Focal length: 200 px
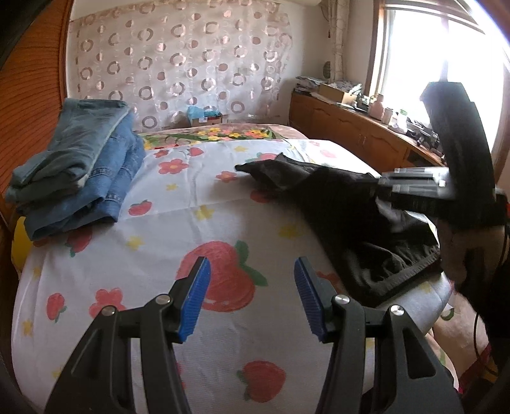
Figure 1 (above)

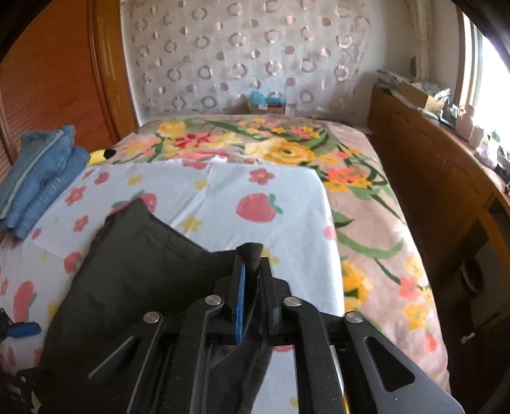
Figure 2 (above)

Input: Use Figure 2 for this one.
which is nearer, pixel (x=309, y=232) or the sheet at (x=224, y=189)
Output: pixel (x=309, y=232)
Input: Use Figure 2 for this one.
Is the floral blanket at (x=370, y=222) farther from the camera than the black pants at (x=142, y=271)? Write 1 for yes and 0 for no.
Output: 1
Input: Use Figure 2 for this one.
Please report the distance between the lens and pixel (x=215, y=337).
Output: 0.06 metres
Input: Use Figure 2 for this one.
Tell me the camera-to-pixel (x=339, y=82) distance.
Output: 1.43 metres
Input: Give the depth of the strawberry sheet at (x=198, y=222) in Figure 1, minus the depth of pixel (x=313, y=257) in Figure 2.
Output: 0.04 metres
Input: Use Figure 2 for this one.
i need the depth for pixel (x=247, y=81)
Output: 1.58 metres
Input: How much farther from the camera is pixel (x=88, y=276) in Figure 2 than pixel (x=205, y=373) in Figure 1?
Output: 0.03 metres
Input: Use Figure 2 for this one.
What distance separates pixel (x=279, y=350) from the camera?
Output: 0.12 metres
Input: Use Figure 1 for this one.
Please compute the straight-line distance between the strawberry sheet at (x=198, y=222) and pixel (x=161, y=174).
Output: 0.14 metres
